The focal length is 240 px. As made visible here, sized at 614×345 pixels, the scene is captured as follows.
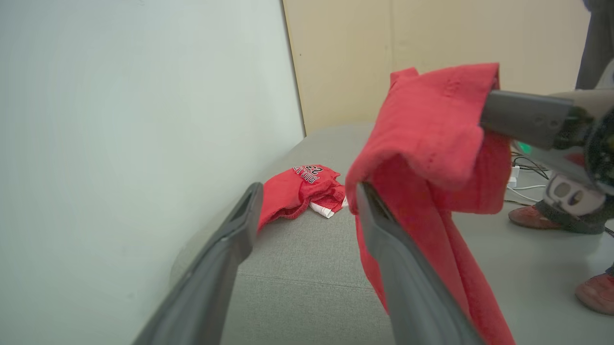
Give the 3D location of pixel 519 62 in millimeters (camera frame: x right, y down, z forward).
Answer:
(962, -500, 1011)

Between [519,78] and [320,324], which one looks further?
[519,78]

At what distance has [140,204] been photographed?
495 mm

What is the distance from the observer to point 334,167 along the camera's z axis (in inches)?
26.50

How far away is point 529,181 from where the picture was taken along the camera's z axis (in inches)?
39.93

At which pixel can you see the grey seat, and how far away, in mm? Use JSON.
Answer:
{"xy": [307, 259], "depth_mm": 394}

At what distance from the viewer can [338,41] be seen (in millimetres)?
1071

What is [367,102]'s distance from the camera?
1184 mm

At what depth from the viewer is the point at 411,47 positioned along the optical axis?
1040 mm

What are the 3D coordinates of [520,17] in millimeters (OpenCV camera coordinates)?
(895, -653, 917)

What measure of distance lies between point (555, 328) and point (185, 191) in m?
0.933

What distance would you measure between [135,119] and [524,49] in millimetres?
1472

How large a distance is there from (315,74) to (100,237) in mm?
1046

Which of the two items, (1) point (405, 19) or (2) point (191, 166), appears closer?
(2) point (191, 166)

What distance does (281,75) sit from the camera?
116.1cm

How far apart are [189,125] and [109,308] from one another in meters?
0.436

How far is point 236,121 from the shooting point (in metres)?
0.815

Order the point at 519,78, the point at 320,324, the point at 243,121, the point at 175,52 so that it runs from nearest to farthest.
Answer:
the point at 320,324
the point at 175,52
the point at 243,121
the point at 519,78
